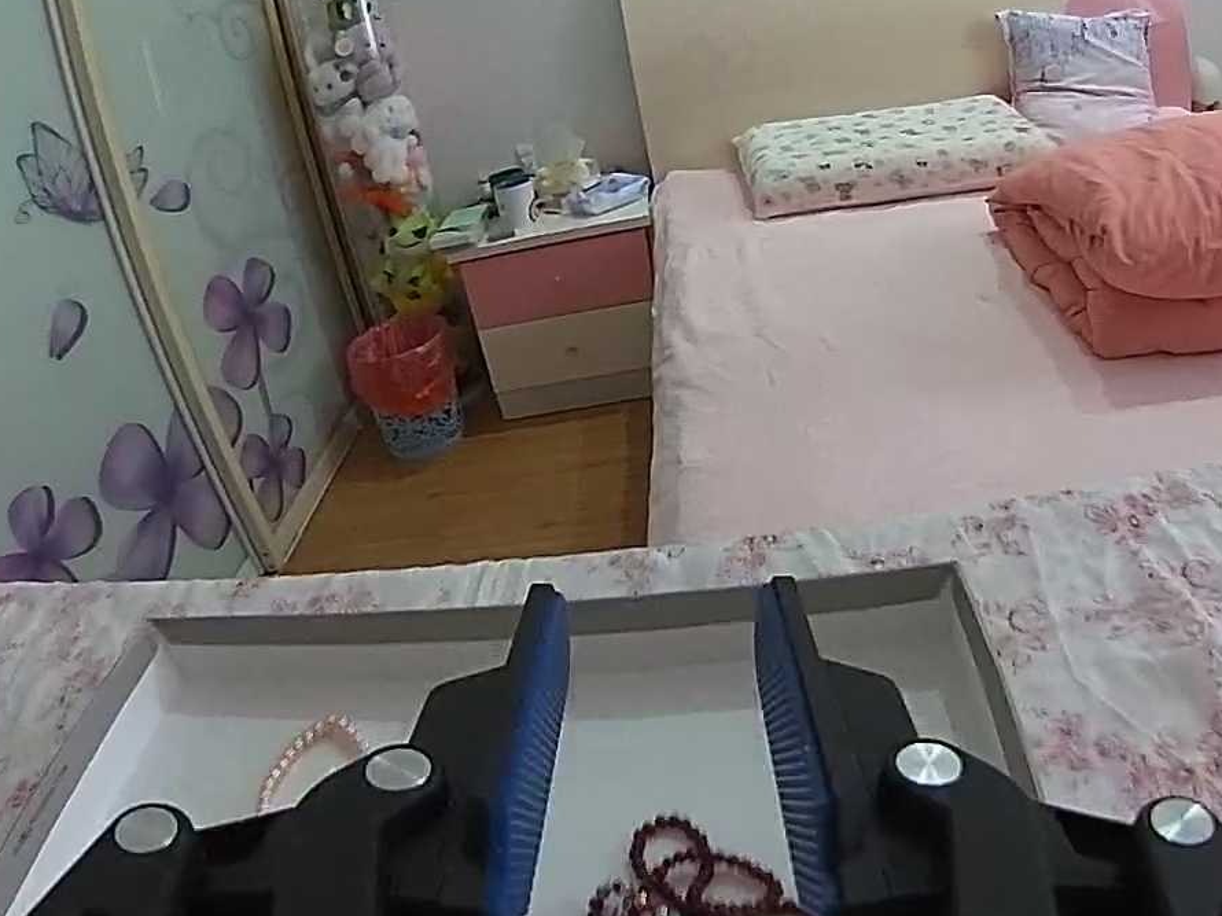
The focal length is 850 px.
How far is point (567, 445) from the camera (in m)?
1.922
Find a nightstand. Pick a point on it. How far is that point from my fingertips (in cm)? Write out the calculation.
Where the fingertips would meet: pixel (670, 627), depth ~ 12.9 cm
Nightstand: pixel (554, 298), depth ~ 191.6 cm
Ahead = object depth - fingertip depth = 191.6 - 12.9 = 178.7 cm
Right of the fingertips ~ -24.9 cm
Down from the fingertips ~ -25.2 cm
Distance = sqrt(ahead**2 + right**2 + down**2) = sqrt(178.7**2 + (-24.9)**2 + (-25.2)**2) = 182.2 cm
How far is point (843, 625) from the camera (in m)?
0.275
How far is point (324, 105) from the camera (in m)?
1.851
